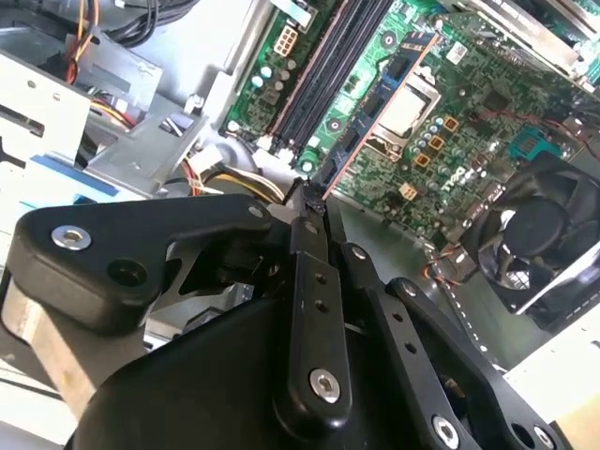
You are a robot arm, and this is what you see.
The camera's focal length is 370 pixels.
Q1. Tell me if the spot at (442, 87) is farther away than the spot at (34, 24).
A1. Yep.

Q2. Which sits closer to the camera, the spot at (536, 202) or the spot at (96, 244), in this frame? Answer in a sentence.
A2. Between the spot at (536, 202) and the spot at (96, 244), the lens is nearest to the spot at (96, 244).

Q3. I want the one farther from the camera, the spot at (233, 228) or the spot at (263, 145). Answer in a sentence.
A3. Between the spot at (233, 228) and the spot at (263, 145), the greater distance from the camera belongs to the spot at (263, 145).

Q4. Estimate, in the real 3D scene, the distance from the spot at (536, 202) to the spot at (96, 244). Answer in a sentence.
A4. Measured in 3D, the distance from the spot at (536, 202) to the spot at (96, 244) is 28.1 cm.

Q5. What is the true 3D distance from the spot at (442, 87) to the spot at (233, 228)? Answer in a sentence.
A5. Taking depth into account, the spot at (442, 87) and the spot at (233, 228) are 26.5 cm apart.

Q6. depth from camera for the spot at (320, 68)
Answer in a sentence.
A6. The picture puts the spot at (320, 68) at a depth of 28.3 cm.

